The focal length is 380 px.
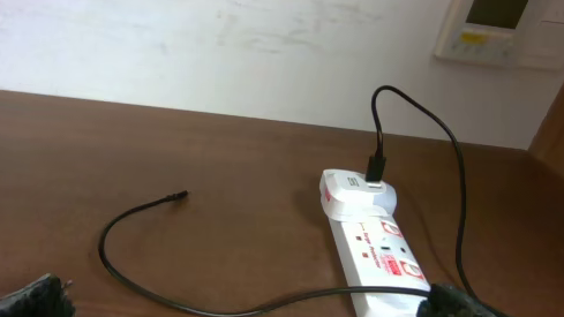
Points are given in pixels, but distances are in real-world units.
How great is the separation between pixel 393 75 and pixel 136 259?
1.593 feet

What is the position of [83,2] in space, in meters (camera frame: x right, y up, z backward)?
(-0.284, 0.224, -0.511)

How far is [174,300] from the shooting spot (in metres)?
0.286

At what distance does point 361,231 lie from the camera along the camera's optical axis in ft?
1.203

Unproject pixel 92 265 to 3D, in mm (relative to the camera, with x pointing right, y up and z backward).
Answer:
(-158, -90, -298)

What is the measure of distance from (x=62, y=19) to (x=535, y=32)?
2.329 ft

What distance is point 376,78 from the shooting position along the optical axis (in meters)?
0.619

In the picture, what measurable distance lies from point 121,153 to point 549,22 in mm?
652

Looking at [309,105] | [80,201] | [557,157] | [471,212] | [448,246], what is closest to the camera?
[80,201]

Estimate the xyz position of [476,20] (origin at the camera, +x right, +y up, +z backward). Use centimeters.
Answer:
(28.6, 20.4, -57.7)

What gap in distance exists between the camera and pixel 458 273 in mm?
383

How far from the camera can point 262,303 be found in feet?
0.988

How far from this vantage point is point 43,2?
50.4 cm

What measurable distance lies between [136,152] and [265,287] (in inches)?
10.07

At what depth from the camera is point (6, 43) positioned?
20.55 inches

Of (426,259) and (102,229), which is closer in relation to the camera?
(102,229)

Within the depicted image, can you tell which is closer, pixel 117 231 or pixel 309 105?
pixel 117 231

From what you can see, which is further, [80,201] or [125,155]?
[125,155]

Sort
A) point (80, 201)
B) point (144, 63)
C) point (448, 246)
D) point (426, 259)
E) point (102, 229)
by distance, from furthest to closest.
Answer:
1. point (144, 63)
2. point (448, 246)
3. point (426, 259)
4. point (80, 201)
5. point (102, 229)

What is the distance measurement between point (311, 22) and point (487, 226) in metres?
0.362

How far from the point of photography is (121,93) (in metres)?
0.581

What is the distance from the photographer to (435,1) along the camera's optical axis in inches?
22.42

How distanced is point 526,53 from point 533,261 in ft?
1.159
